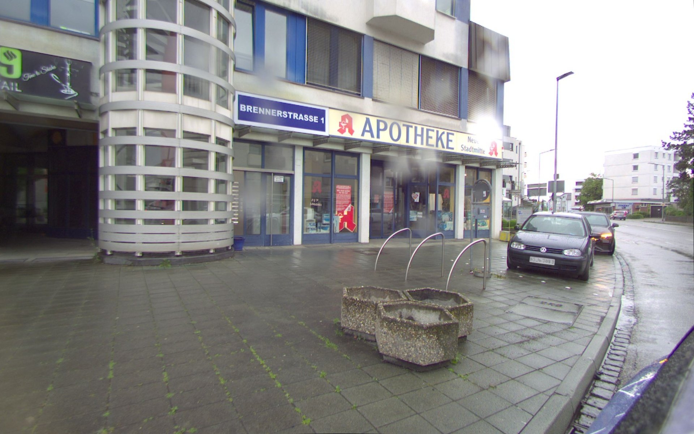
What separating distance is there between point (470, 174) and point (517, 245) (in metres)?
9.93

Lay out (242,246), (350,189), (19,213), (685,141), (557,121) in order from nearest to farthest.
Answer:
(242,246) < (350,189) < (19,213) < (557,121) < (685,141)

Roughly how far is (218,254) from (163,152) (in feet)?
8.81

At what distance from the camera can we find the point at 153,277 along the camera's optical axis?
6.33 metres

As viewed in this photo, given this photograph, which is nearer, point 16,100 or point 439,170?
point 16,100

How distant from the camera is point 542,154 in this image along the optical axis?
43.9 metres

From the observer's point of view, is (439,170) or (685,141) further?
(685,141)

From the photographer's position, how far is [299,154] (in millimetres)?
11320

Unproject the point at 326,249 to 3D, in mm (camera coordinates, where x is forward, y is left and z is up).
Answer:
(10511, 478, -1021)

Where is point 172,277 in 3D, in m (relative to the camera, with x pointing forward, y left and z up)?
(7.21, 3.42, -1.26)

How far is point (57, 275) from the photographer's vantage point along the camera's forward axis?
6079 mm

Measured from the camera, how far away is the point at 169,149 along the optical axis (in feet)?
27.4

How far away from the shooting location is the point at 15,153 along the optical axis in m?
14.3

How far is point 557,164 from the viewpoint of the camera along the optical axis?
61.1ft

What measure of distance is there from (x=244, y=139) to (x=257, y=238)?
2823mm

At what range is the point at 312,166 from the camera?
14.6 m

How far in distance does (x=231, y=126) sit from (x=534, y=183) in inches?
1775

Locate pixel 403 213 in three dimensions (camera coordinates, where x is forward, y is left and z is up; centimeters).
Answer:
(1545, -264, -3)

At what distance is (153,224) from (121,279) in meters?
2.71

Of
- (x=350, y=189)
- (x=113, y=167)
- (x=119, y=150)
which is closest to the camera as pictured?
(x=113, y=167)

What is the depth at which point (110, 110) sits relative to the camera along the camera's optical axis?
7332 millimetres

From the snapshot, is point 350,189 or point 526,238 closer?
point 526,238

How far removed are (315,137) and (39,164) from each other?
11724mm
